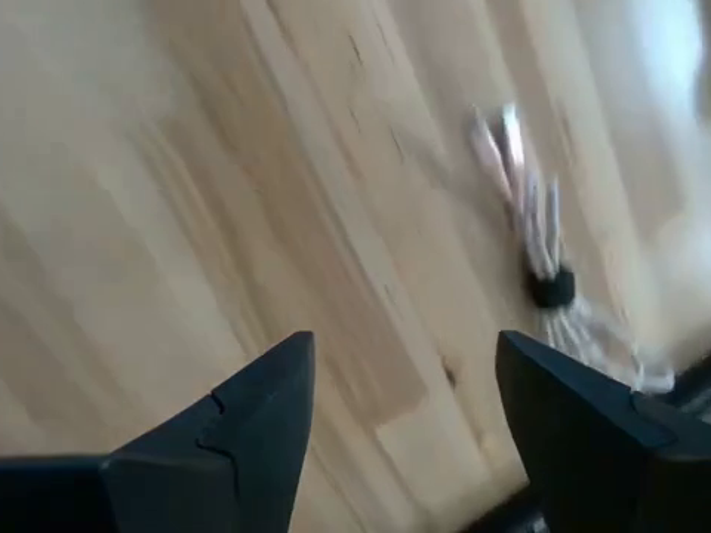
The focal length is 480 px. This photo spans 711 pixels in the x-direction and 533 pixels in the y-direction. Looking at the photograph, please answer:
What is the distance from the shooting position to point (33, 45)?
0.554 ft

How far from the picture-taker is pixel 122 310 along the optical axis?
0.20m

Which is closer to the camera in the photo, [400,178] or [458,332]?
[400,178]

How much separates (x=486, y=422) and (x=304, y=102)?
18.9 cm

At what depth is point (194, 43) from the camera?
183mm

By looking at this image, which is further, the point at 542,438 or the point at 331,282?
the point at 331,282

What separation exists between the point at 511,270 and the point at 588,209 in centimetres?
5.5

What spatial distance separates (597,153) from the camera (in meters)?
0.25

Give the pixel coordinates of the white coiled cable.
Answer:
[526,208]

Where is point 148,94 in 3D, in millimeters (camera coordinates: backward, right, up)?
(-182, -78, 65)

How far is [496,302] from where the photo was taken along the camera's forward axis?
0.809 feet

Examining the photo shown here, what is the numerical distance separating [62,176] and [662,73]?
0.947 feet

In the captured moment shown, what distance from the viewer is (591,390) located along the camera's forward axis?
0.07 m

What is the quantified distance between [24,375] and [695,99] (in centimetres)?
35.1

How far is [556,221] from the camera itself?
238 millimetres

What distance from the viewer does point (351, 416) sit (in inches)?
9.26

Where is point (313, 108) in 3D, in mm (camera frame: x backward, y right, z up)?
(-201, -17, 66)

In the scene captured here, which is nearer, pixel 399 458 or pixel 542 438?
pixel 542 438
